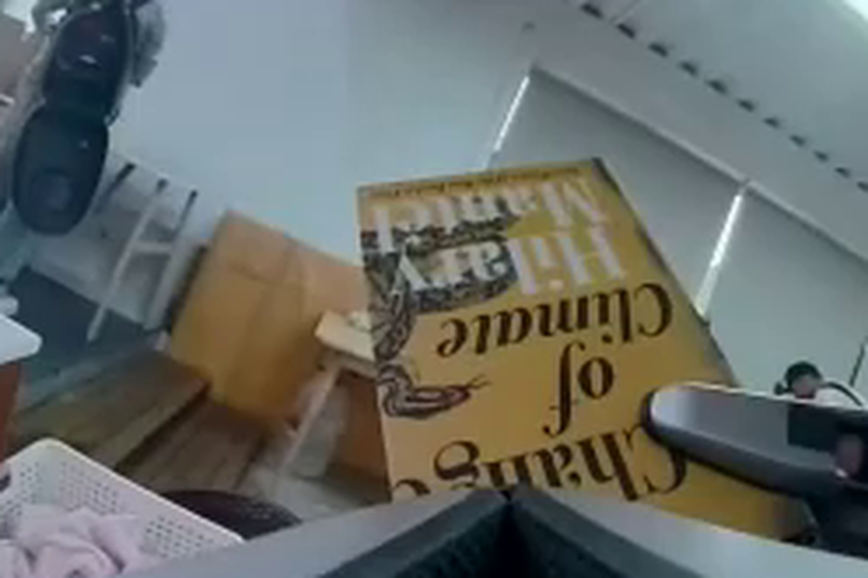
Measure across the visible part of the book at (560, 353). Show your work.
Real size ≈ 17.1 cm
Edges: (367, 365), (716, 344)
Apparent size = √((716 − 367)² + (365 − 344)²) = 350 px
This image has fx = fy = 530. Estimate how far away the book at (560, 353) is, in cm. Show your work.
Distance = focal length × real size / apparent size = 530 × 17.1 / 350 = 25.9 cm
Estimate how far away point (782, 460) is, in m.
0.185
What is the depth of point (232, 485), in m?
1.808
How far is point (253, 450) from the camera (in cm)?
219.8
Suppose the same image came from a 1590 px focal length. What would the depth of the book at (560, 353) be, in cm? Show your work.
Distance = focal length × real size / apparent size = 1590 × 17.1 / 350 = 77.7 cm
